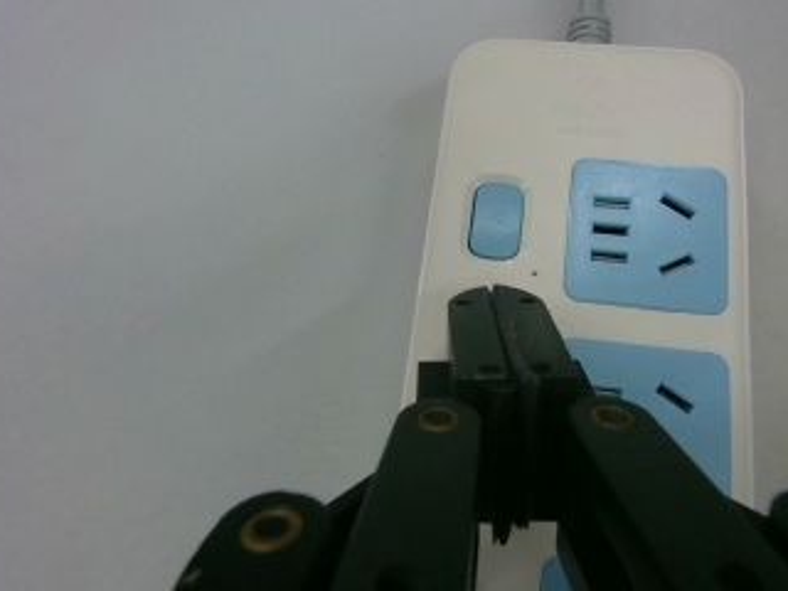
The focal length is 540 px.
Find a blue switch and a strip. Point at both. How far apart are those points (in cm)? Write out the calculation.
Blue switch: at (496, 220), depth ~ 12.0 cm
Strip: at (589, 148), depth ~ 12.3 cm
Gap in the image plane ~ 2.8 cm
Depth gap = 12.3 - 12.0 = 0.3 cm
Straight-line distance = sqrt(gap in the image plane**2 + depth gap**2) = sqrt(2.8**2 + 0.3**2) = 2.8 cm
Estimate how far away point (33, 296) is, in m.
0.153
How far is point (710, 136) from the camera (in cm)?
12.2
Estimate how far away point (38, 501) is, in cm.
13.8
